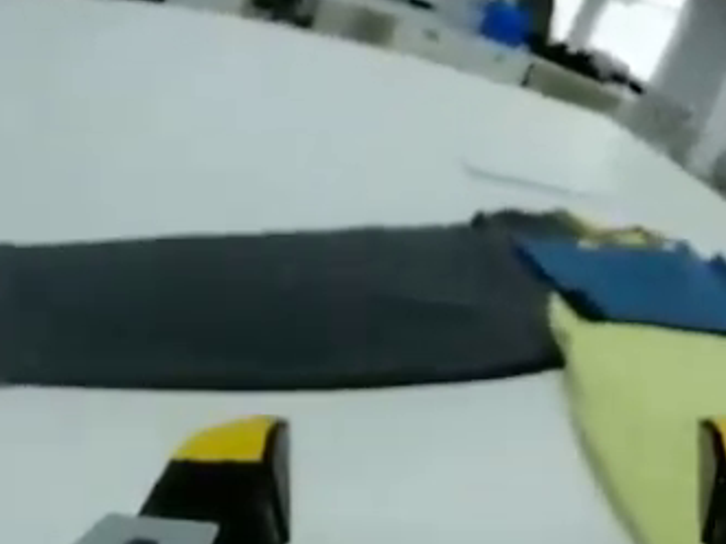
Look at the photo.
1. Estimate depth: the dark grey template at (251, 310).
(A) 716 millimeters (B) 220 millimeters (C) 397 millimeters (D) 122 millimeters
B
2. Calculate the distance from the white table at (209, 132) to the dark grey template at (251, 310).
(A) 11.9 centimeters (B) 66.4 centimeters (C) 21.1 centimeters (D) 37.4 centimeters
C
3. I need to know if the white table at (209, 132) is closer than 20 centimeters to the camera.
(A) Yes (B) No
B
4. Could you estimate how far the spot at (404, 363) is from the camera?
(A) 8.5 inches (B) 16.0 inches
A
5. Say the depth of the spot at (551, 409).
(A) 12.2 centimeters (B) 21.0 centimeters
B
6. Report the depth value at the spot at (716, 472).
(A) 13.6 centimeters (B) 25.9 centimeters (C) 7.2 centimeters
C
